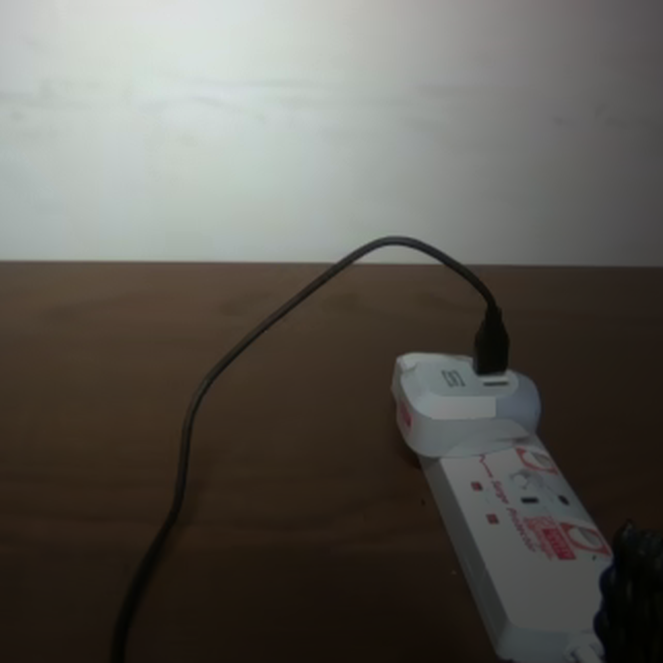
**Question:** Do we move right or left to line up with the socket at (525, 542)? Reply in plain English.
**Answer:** Relative to my fingers, the socket at (525, 542) is on my right.

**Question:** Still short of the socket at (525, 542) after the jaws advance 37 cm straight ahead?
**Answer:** no

